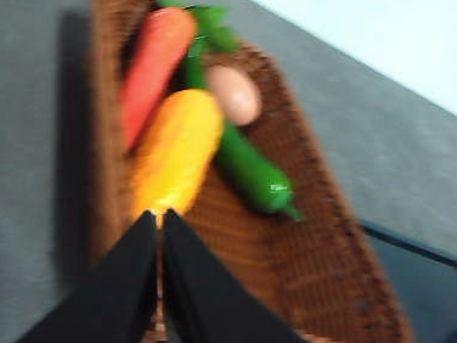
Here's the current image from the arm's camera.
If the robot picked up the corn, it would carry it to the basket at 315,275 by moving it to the right in the frame.
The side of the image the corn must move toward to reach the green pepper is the right.
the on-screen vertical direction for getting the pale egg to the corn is down
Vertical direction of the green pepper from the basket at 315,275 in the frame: up
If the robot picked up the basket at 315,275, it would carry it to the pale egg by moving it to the left in the frame.
